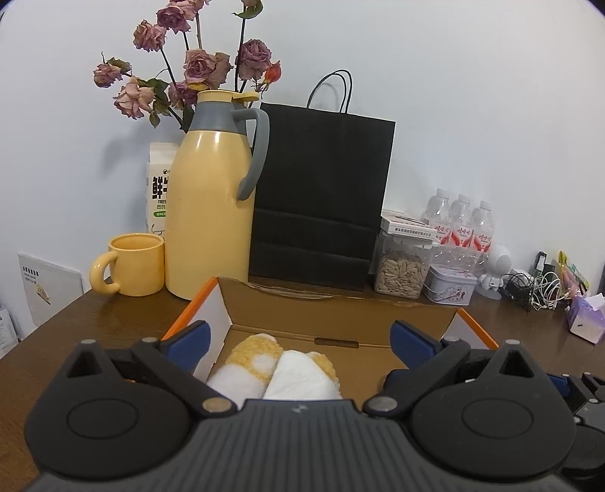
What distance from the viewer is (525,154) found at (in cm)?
54.3

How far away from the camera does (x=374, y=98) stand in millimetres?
541

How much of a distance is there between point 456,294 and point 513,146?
432 mm

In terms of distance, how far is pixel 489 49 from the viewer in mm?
464

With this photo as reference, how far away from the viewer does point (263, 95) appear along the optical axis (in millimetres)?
547

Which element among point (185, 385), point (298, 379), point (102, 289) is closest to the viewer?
point (185, 385)

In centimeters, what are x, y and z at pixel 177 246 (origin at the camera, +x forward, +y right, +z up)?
(38.3, -17.9, 0.9)

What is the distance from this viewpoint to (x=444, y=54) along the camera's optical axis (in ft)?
1.605

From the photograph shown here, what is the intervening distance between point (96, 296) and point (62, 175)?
1.872 ft

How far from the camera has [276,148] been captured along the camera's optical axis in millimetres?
490

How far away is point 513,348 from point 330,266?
0.455 metres

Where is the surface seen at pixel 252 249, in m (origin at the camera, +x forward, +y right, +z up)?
(0.531, -0.092, 0.007)

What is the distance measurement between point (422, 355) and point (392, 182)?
1.810ft

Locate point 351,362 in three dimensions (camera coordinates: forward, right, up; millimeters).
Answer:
(320, 62, -133)

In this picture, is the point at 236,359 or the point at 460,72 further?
the point at 460,72

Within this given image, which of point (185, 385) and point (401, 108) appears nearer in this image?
point (185, 385)

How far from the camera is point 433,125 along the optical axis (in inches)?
21.61

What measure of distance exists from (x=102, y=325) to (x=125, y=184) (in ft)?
1.526

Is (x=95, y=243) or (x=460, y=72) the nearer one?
(x=460, y=72)

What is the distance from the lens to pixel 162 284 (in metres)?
0.413

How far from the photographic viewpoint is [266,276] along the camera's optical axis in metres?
0.543

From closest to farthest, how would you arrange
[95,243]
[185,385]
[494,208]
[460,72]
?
[185,385] < [460,72] < [494,208] < [95,243]
